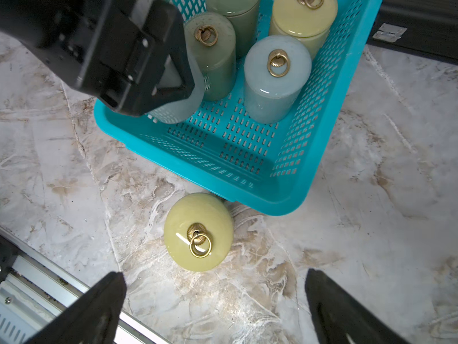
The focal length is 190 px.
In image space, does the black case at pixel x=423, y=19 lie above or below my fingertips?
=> Above.
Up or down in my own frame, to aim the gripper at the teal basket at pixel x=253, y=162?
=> Down.
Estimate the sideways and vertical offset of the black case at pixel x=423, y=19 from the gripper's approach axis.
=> Right by 278 millimeters / up by 142 millimeters.
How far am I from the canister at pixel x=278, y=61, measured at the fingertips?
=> Approx. 225 millimeters.
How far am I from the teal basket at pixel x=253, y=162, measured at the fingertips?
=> Approx. 226 millimeters.
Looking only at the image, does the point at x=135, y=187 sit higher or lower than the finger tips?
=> Higher.
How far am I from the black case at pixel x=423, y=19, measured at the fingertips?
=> Approx. 405 millimeters.
